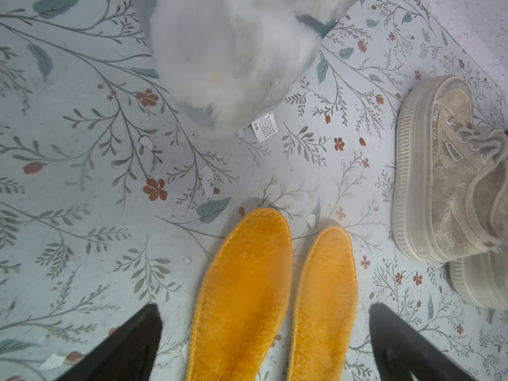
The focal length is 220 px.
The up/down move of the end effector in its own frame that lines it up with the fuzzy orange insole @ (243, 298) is 66 mm down.
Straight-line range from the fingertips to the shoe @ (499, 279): 348 mm.
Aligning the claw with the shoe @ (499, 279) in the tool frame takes 293 mm right and 130 mm down.
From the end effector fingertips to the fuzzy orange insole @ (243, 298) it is 92 mm.
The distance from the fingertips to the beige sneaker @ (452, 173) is 265 mm.
